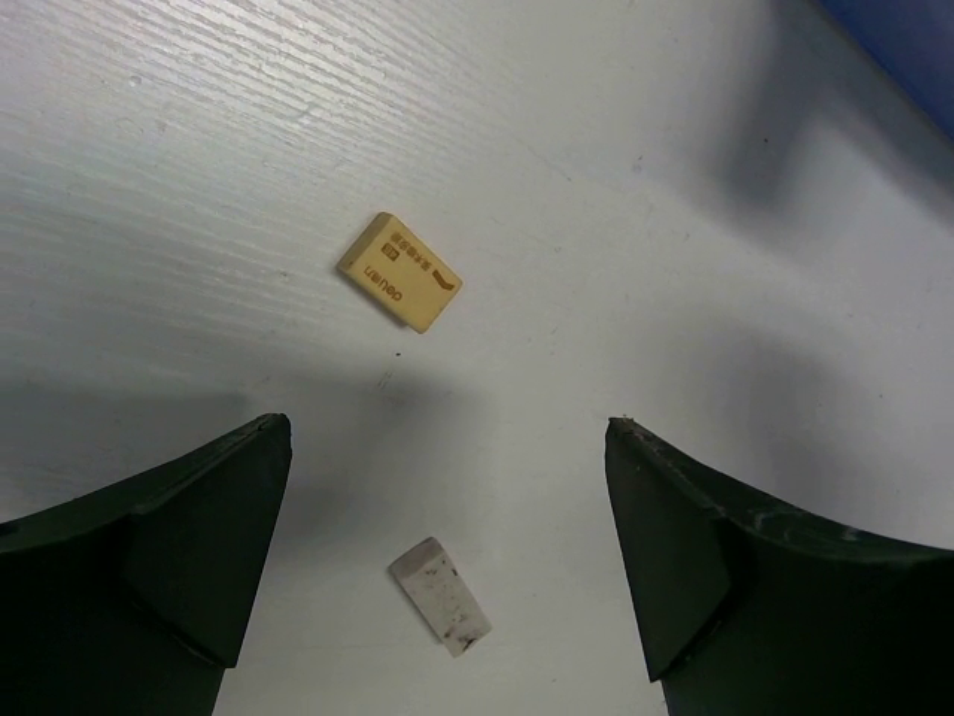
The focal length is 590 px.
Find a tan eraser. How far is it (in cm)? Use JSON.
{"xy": [389, 261], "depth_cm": 17.4}
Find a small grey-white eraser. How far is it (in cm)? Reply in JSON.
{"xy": [425, 573], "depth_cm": 22.2}
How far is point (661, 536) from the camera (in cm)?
10.5
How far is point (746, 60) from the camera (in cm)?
22.6
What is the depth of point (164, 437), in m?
0.172
